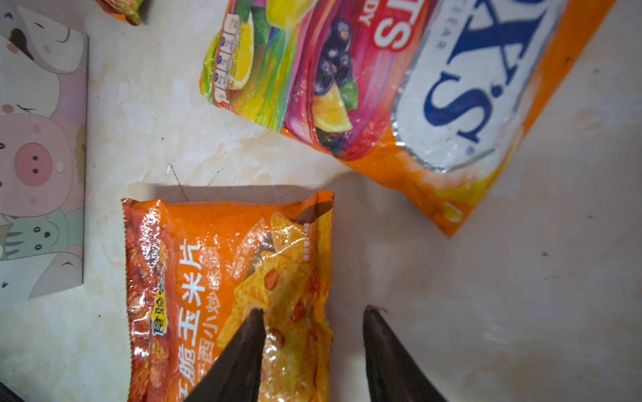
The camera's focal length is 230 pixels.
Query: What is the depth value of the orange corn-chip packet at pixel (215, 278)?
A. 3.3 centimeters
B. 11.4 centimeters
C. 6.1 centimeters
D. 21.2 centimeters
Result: B. 11.4 centimeters
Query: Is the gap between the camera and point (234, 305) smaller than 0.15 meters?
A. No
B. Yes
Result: B. Yes
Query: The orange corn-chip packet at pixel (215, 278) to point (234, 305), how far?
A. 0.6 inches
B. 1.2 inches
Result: A. 0.6 inches
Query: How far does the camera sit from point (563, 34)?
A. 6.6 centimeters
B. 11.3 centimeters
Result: A. 6.6 centimeters
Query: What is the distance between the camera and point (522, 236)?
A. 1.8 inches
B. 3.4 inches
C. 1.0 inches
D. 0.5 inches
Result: B. 3.4 inches
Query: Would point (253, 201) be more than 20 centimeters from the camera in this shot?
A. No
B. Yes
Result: A. No
